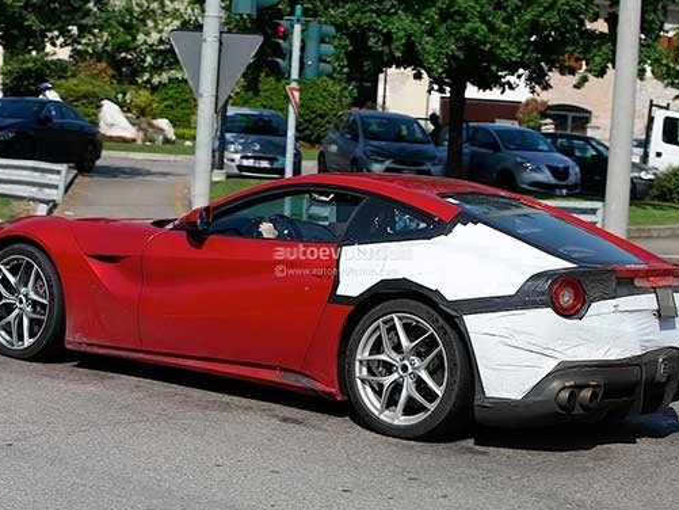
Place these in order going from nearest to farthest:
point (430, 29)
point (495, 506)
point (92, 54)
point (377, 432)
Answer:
1. point (495, 506)
2. point (377, 432)
3. point (430, 29)
4. point (92, 54)

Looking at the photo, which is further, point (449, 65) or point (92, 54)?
point (92, 54)

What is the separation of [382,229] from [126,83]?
45.1 metres

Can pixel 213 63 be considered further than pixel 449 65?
No

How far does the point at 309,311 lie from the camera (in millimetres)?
7761

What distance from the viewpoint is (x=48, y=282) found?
347 inches

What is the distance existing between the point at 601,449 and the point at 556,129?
47.4m

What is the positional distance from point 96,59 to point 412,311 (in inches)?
1761

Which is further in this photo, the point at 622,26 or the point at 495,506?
the point at 622,26

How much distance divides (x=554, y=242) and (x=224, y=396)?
2.20m

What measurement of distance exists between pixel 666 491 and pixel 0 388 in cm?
381

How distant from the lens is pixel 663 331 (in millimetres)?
7494

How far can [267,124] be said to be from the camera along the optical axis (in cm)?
3223

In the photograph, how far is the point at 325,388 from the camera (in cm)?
775

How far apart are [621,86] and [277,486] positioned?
974cm

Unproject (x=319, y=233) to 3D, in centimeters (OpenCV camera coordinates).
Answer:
(-11, -12, 800)

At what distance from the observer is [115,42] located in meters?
50.2

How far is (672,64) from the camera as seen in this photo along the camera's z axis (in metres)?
32.2

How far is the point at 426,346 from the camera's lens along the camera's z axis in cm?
740

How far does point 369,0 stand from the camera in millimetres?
25532

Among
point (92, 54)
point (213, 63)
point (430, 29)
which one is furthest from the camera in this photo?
point (92, 54)

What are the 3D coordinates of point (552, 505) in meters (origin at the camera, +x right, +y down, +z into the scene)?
(0.96, 1.12, 6.35)

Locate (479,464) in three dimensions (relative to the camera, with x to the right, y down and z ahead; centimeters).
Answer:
(70, 105, 706)
